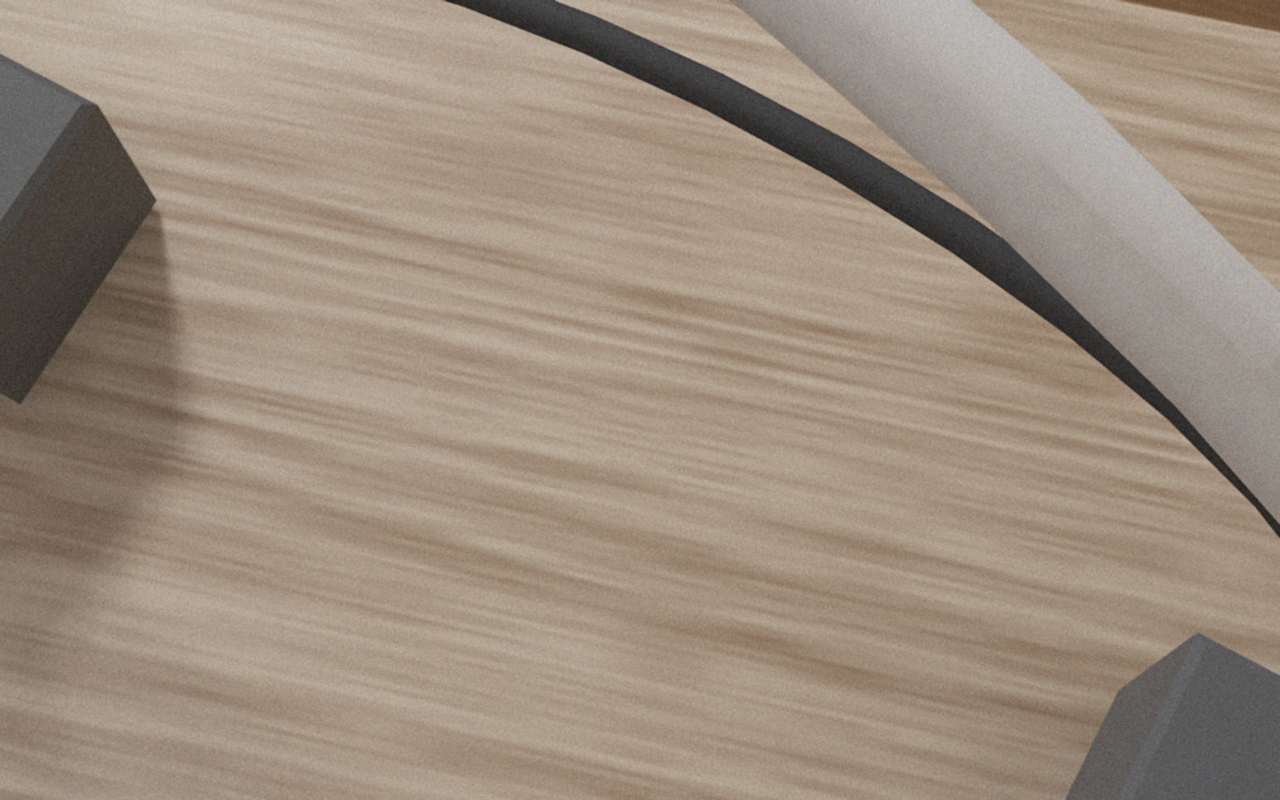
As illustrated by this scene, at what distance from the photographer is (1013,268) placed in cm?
26.5

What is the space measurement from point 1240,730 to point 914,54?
8.72 inches

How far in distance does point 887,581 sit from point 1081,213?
0.272 metres

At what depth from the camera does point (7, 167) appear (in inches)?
15.47

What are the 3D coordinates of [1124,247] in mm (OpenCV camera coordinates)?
(37, -12, 155)

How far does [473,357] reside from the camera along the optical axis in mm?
436

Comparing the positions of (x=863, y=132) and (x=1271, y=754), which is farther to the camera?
(x=863, y=132)

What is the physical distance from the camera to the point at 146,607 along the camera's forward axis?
42.1cm

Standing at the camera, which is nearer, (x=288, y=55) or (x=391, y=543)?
(x=391, y=543)

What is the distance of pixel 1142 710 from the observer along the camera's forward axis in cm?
36.6

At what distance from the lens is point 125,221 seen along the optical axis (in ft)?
1.429

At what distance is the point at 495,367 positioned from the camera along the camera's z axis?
1.428ft

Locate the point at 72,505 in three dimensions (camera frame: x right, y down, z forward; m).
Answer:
(-0.119, 0.022, 0.427)

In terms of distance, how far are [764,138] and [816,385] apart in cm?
16.5

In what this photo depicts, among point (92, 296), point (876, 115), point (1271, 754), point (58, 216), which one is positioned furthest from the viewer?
point (92, 296)

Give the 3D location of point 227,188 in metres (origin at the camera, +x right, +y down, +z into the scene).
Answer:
(-0.091, -0.046, 0.448)

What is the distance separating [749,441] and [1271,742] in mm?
130

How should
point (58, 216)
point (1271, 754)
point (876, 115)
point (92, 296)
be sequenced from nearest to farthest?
point (876, 115)
point (1271, 754)
point (58, 216)
point (92, 296)

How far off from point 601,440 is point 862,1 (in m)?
0.280

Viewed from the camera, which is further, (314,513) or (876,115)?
(314,513)

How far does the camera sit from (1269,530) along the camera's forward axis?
0.423 m

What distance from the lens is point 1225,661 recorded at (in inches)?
13.67
